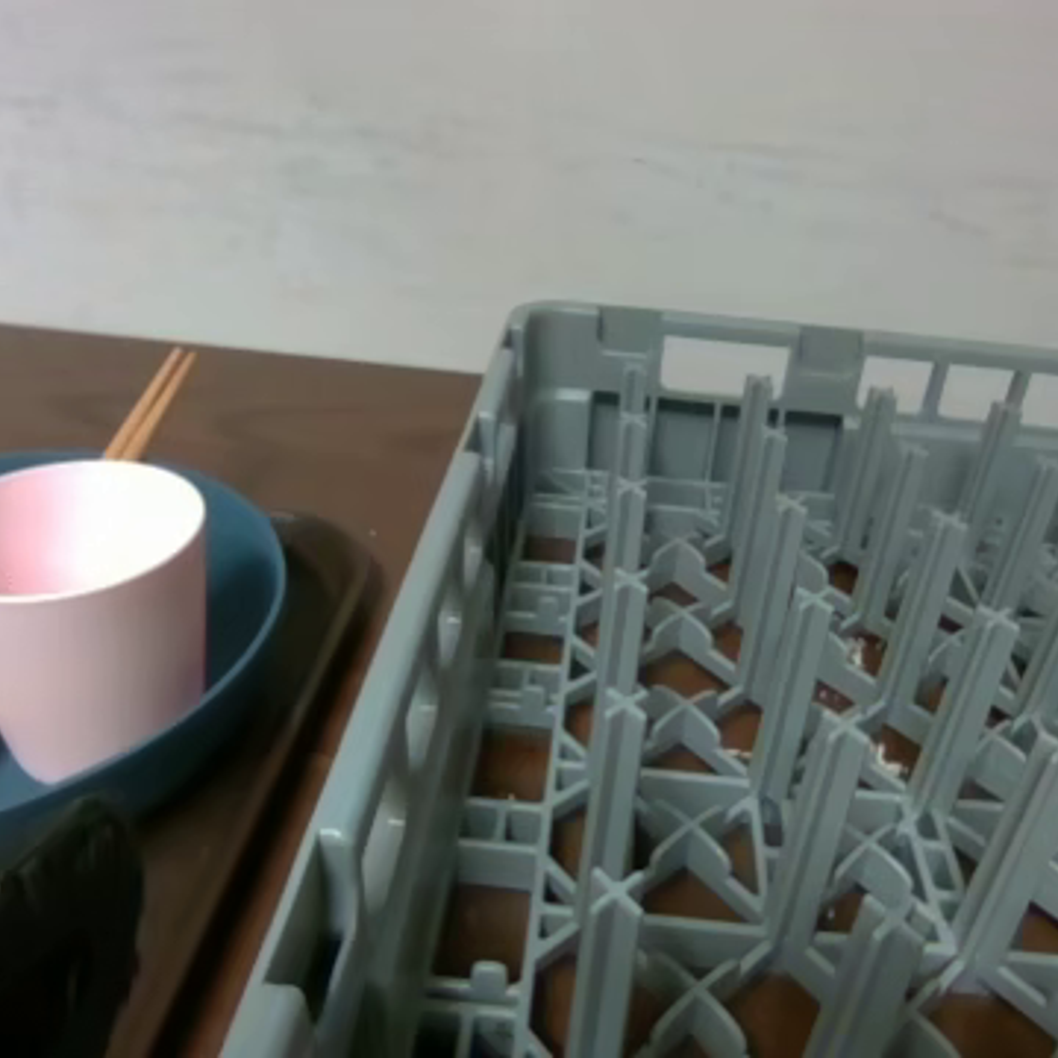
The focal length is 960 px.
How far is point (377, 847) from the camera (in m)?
0.200
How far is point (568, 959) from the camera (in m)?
0.258
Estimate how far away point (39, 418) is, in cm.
51.3
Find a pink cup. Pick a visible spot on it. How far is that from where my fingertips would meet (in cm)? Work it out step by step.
Where the fingertips would meet: pixel (588, 875), depth ≈ 9.5 cm
Pink cup: pixel (60, 556), depth ≈ 30.4 cm
Forward = object depth - fingertip depth = 30.4 - 9.5 = 20.9 cm
Right of the fingertips ≈ -17.0 cm
Down from the fingertips ≈ -2.5 cm
Distance = sqrt(forward^2 + right^2 + down^2) = sqrt(20.9^2 + (-17.0)^2 + (-2.5)^2) = 27.1 cm
